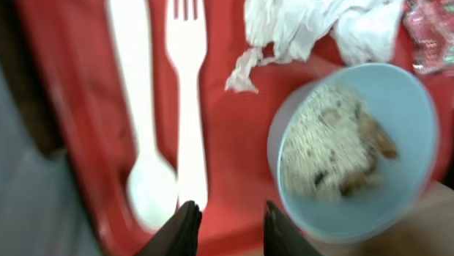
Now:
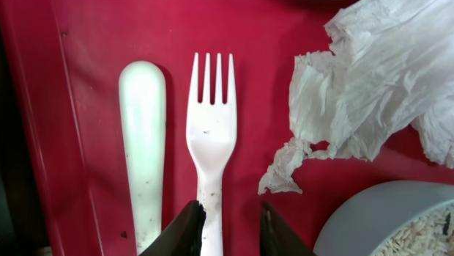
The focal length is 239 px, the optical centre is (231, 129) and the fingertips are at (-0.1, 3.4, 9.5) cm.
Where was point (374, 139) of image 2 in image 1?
[305, 42]
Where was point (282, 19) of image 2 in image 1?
out of view
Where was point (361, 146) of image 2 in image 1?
[297, 50]
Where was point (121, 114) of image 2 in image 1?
[111, 29]
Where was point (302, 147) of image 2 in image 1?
[256, 53]
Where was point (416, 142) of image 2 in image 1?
[336, 51]
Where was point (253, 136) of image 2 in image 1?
[219, 48]
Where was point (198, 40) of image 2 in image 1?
out of view
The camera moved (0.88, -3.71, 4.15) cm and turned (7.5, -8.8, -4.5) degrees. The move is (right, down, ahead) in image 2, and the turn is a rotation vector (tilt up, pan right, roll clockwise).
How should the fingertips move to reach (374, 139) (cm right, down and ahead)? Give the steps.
In image 1: (305, 42)
Lens distortion: small
With the camera's turn undone = (305, 42) rotated by (-7.5, 8.8, 4.5) degrees = (350, 79)
Shift in y = 79 - 139 = -60 px
Pixels from centre = 79 - 129 = -50 px
Depth = (focal length · move down - pixels from centre · move ahead) / shift = (239 · (-3.71) - (-50) · 4.15) / (-60) = (-886.69 - (-207.5)) / (-60) = -679.19 / (-60) = 11.3 cm
Right of the camera = (x - centre x) · depth / focal length = (374 - 231) · 11.3 / 239 = 6.8 cm
Down from the camera = (y - centre y) · depth / focal length = (139 - 129) · 11.3 / 239 = 0.5 cm
Offset = (right, down, depth) - fingertips = (6.8, 0.5, 11.3) - (-0.1, 3.4, 9.5) = (6.9, -2.9, 1.8) cm
Between the fingers? no
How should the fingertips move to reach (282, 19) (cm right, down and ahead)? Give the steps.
In image 1: out of view, so can't triangulate
Estimated depth ≈ 12.0 cm
Right of the camera = (x - centre x) · depth / focal length = (282 - 231) · 12.0 / 239 = 2.6 cm
Down from the camera = (y - centre y) · depth / focal length = (19 - 129) · 12.0 / 239 = -5.5 cm
Offset = (right, down, depth) - fingertips = (2.6, -5.5, 12.0) - (-0.1, 3.4, 9.5) = (2.7, -8.9, 2.5) cm
Between the fingers? no
